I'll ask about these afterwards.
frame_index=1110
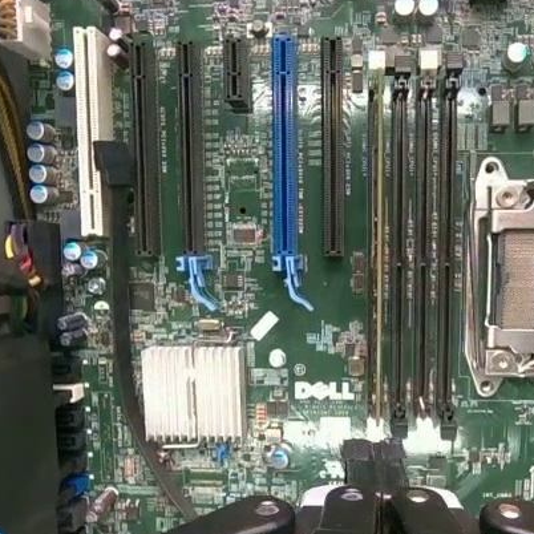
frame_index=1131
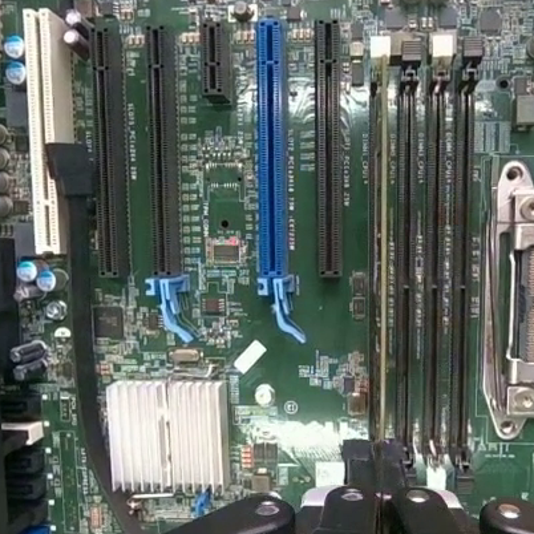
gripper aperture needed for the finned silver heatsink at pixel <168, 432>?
4.4 centimeters

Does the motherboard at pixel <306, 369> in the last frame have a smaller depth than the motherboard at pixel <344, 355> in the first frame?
yes

